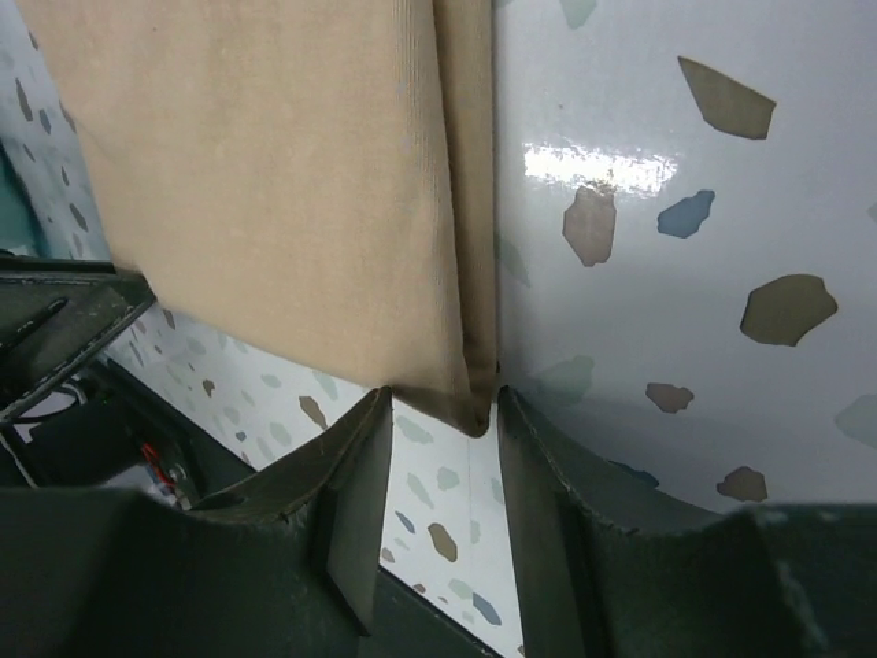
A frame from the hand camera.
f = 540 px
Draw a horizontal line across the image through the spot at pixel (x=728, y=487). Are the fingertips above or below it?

above

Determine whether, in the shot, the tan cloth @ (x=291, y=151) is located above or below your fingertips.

above

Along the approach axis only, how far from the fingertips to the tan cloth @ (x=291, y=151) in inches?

about 1.8 in

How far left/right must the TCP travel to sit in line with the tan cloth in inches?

1.6 in to the left

